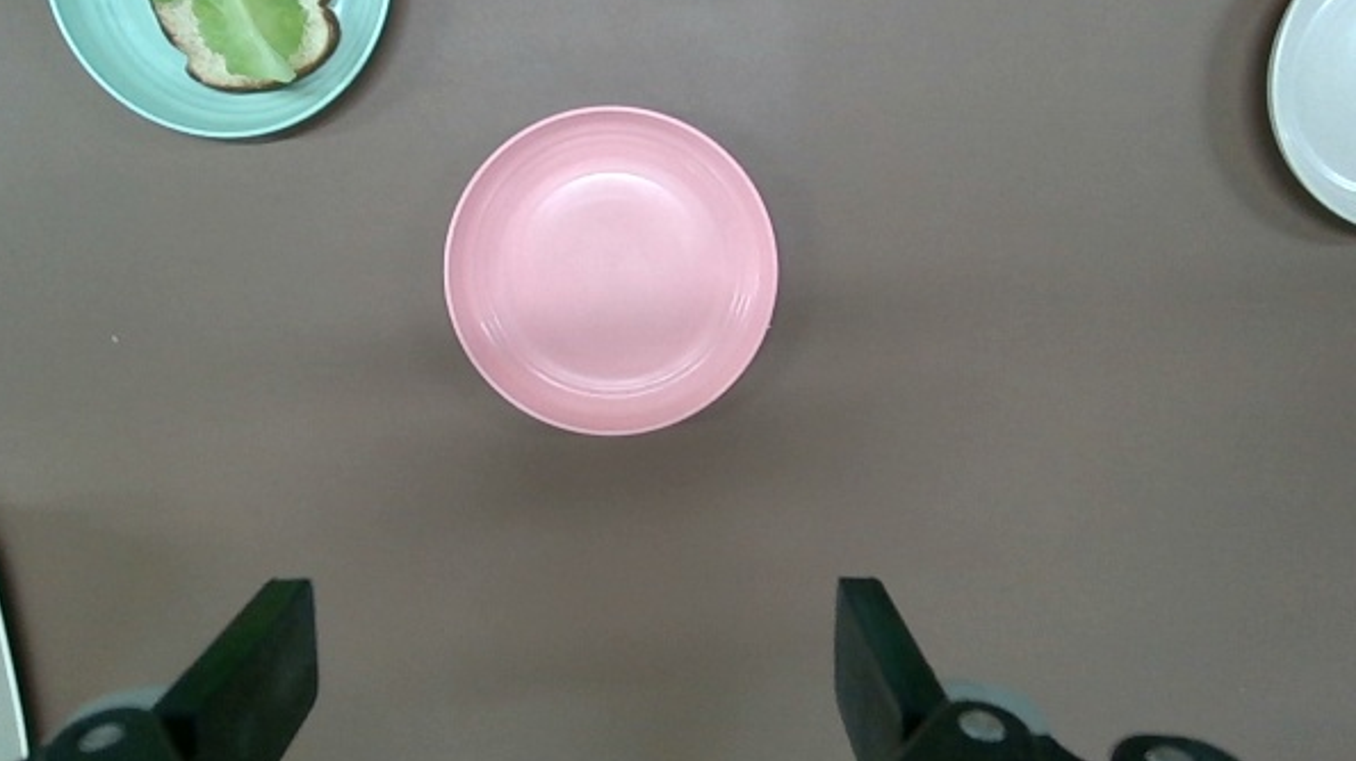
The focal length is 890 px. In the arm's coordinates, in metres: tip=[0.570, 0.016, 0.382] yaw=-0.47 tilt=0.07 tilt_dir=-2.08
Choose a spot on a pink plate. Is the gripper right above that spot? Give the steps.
Pink plate: pixel (609, 254)
Spot straight below the gripper: (619, 265)
Error right in the picture ≈ -0.006 m
Error up in the picture ≈ 0.007 m
Picture right, in the arm's axes = (cos(yaw), sin(yaw)) = (cos(-0.47), sin(-0.47)) = (0.892, -0.453)
Picture up, in the arm's axes = (-sin(yaw), cos(yaw)) = (0.453, 0.892)
Move = error right · picture right + error up · picture up = -0.006 · (0.892, -0.453) + 0.007 · (0.453, 0.892) = (-0.002, 0.009) m
Goal = tip + move = (0.570, 0.016) + (-0.002, 0.009) = (0.568, 0.025) m
Length of the move = √((-0.002)² + 0.009²) = 0.009 m
Lined up (within 0.02 m)? 0.009 < 0.02, so yes
